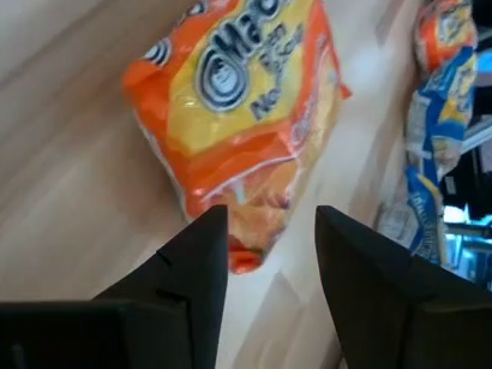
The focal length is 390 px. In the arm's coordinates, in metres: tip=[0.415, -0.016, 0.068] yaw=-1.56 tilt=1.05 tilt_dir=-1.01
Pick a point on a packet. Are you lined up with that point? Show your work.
Packet: at (239, 93)
Going straight down, the gripper lands at: (136, 220)
Gap right in the picture ≈ 0.013 m
Gap up in the picture ≈ 0.044 m
Picture right, in the arm's axes = (cos(yaw), sin(yaw)) = (cos(-1.56), sin(-1.56)) = (0.011, -1.000)
Picture up, in the arm's axes = (-sin(yaw), cos(yaw)) = (1.000, 0.011)
Move = gap right × picture right + gap up × picture up = 0.013 × (0.011, -1.000) + 0.044 × (1.000, 0.011) = (0.044, -0.013) m
Target = tip + move = (0.415, -0.016) + (0.044, -0.013) = (0.459, -0.029) m
Length of the move = √(0.044² + (-0.013)²) = 0.046 m
Lined up (within 0.02 m)? 0.046 ≥ 0.02, so no
